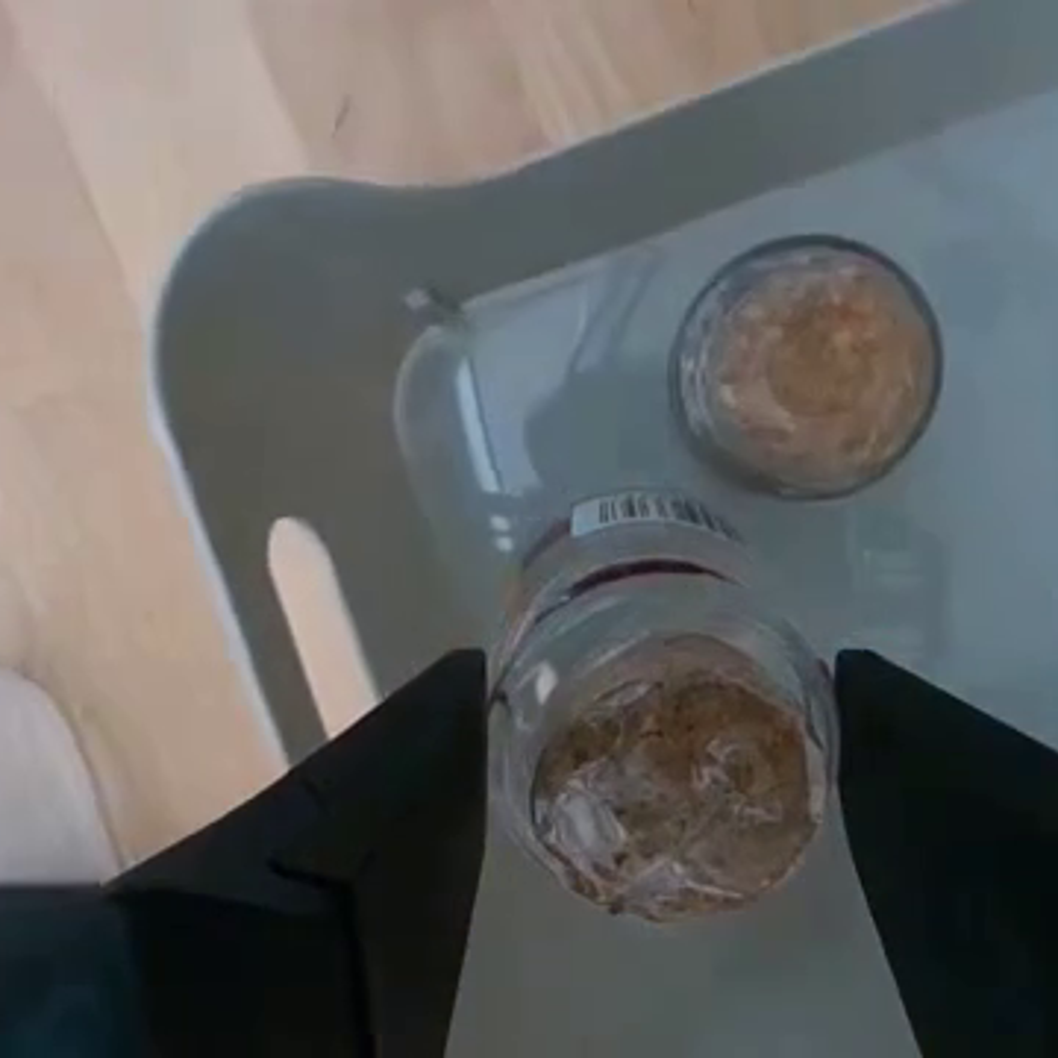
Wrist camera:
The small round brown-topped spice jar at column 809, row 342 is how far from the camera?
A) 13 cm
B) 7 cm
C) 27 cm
A) 13 cm
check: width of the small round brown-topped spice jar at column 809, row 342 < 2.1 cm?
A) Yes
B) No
B) No
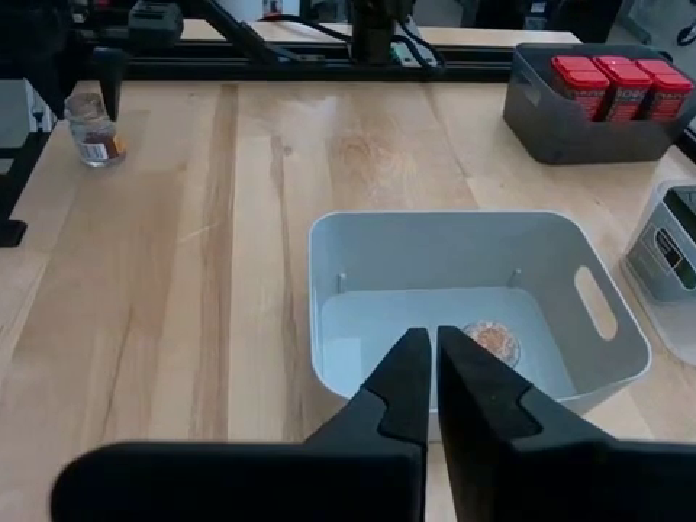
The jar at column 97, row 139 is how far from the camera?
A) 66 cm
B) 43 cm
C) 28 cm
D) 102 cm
B) 43 cm
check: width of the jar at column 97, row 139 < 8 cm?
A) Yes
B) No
A) Yes
